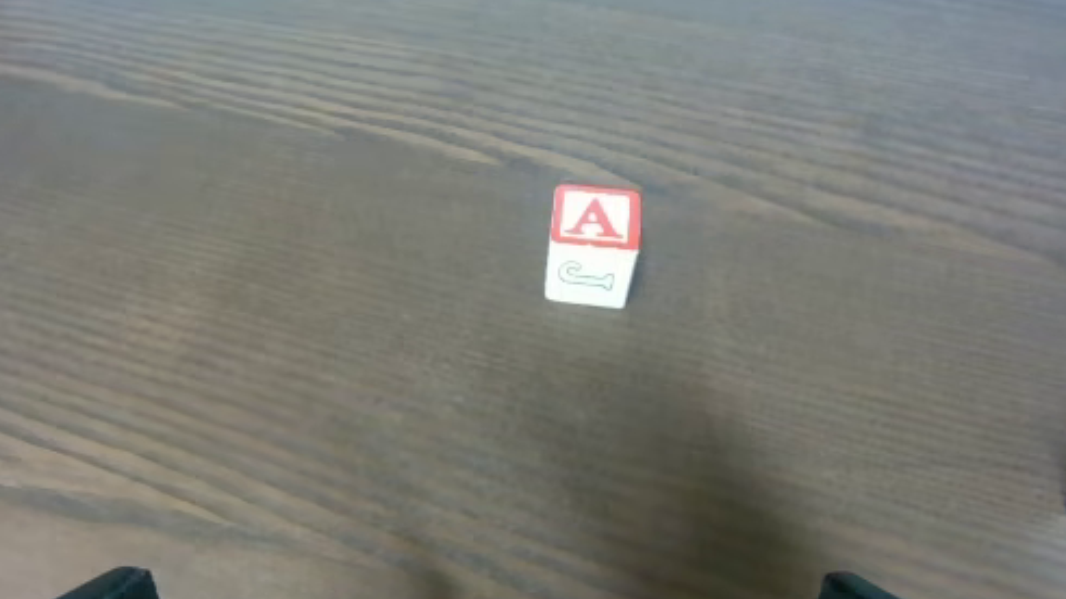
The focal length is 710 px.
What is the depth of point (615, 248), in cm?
23.5
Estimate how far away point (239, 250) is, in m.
0.279
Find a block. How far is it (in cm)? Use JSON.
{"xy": [595, 218], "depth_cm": 24.2}
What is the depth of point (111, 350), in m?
0.251
